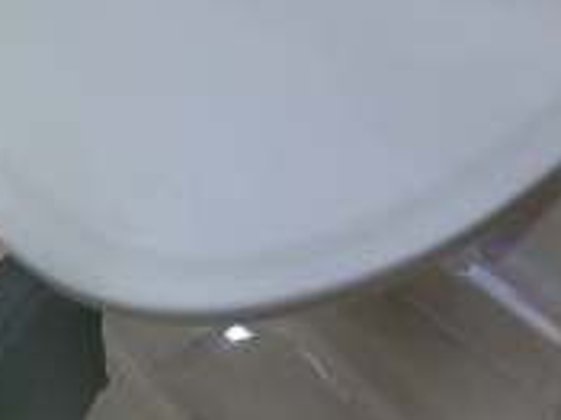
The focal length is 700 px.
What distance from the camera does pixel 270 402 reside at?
196 millimetres

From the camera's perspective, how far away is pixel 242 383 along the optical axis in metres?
0.20

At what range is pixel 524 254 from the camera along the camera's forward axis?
0.706ft

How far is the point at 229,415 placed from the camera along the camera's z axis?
19.4 centimetres

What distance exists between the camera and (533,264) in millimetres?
212

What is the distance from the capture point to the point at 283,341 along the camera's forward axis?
20.9 centimetres

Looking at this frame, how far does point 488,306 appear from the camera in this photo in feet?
0.68

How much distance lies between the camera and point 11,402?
0.07 m

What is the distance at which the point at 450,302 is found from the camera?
20.8 cm
